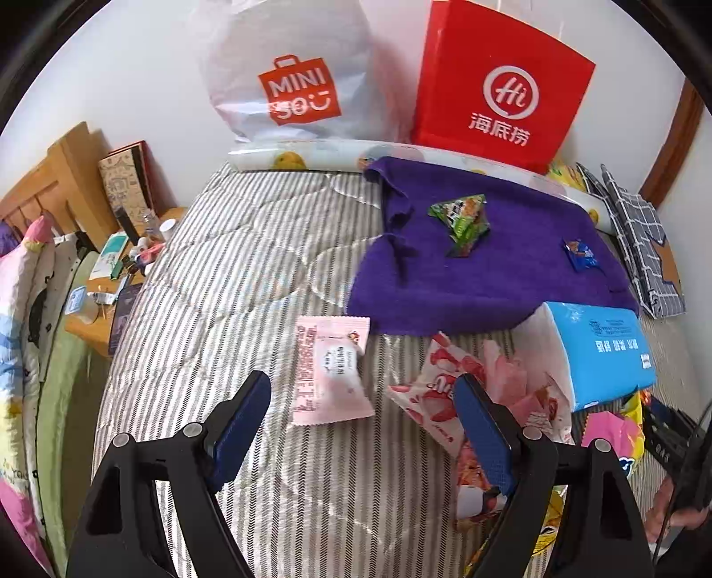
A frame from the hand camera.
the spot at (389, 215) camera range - 0.255 m
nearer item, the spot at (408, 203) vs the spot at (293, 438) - the spot at (293, 438)
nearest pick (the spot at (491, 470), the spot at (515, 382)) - the spot at (491, 470)
